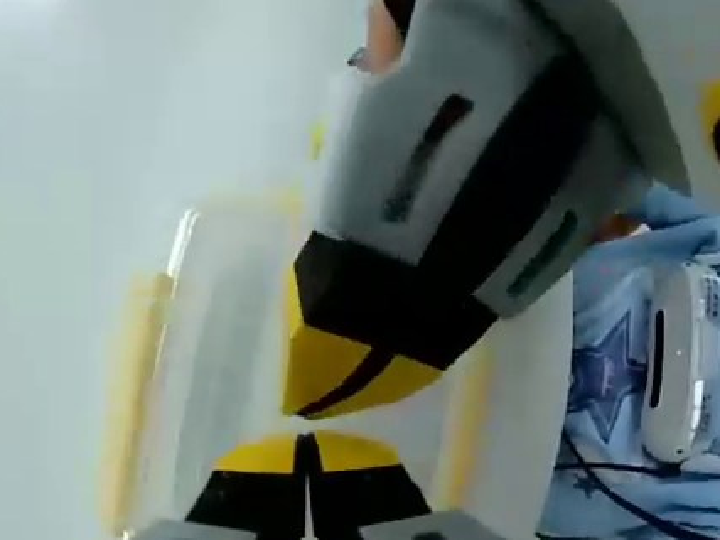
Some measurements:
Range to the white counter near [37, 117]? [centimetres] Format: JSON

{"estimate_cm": 18.6}

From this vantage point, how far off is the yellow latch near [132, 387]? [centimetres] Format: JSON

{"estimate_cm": 16.8}

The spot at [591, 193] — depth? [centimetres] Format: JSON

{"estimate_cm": 7.5}

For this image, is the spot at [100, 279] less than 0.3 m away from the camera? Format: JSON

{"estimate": true}

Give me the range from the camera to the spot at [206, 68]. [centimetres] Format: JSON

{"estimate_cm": 23.6}

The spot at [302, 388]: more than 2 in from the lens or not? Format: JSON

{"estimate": true}

